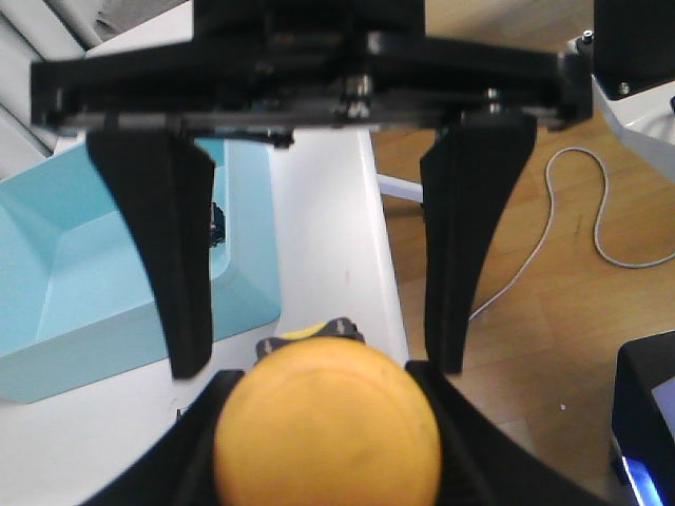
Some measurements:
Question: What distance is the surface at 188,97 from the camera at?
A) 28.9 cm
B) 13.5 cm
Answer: B

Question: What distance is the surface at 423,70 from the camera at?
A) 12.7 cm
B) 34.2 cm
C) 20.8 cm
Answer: A

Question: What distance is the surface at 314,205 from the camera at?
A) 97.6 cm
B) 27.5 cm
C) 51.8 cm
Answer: C

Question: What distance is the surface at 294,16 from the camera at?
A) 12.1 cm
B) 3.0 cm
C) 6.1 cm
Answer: A

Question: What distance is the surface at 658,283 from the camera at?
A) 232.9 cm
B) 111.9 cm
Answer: B

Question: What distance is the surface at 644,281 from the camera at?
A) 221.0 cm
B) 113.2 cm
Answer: B

